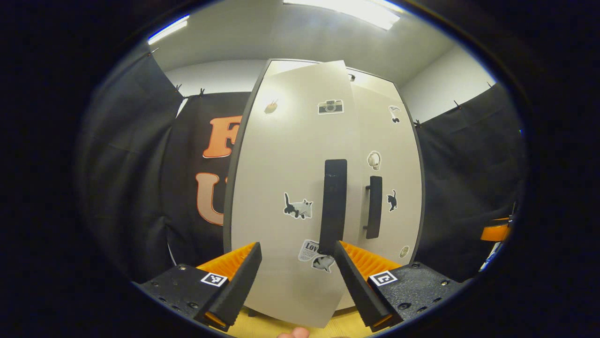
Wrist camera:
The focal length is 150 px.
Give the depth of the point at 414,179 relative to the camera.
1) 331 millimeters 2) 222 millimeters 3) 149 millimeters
1) 331 millimeters

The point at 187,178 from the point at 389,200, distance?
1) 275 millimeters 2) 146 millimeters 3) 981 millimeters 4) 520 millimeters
3) 981 millimeters

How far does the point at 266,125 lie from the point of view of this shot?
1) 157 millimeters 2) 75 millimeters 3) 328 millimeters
3) 328 millimeters

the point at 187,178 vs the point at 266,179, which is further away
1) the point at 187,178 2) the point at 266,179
1) the point at 187,178

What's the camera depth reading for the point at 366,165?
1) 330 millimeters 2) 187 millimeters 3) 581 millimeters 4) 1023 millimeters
1) 330 millimeters

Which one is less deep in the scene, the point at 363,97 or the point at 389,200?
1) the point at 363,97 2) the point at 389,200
2) the point at 389,200

